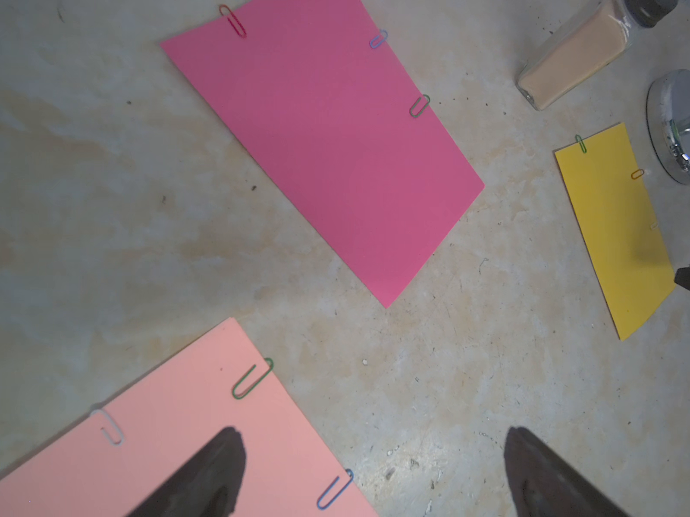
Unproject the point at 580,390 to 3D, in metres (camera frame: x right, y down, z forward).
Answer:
(0.232, 0.121, 0.261)

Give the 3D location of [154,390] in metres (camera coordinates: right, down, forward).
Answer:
(-0.103, 0.068, 0.162)

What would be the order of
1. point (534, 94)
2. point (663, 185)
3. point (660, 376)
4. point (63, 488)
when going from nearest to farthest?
point (63, 488) → point (534, 94) → point (660, 376) → point (663, 185)

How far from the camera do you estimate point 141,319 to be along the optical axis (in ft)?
0.543

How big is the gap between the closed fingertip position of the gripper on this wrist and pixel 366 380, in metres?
0.109

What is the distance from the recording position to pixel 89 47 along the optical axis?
178mm

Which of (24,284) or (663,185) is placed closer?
(24,284)

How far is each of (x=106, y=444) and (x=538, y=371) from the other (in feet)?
1.030

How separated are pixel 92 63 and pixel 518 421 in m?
0.375

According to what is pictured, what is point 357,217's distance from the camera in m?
0.214

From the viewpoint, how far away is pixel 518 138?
279mm

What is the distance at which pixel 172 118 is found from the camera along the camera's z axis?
0.186 meters

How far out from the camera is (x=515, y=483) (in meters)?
0.078

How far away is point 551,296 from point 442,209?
0.142 metres

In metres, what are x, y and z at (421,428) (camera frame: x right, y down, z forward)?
(0.058, 0.118, 0.206)

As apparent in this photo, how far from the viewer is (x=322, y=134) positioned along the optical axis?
8.44 inches

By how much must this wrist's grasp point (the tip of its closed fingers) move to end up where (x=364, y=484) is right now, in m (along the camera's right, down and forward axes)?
(0.006, 0.088, 0.095)

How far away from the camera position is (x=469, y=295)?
0.772 ft

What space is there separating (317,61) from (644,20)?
0.241 metres

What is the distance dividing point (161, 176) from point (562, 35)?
330mm

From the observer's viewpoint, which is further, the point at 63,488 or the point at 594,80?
the point at 594,80

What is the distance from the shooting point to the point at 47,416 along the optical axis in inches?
5.84

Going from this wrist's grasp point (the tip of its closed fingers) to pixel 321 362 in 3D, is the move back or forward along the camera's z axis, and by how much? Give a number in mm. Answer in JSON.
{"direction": "forward", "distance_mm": 99}

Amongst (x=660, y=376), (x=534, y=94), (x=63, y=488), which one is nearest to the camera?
(x=63, y=488)

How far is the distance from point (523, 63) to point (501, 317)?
24.7cm

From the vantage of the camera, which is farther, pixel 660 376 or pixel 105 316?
pixel 660 376

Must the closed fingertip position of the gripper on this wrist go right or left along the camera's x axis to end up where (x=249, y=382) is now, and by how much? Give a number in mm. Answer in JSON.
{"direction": "left", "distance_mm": 64}
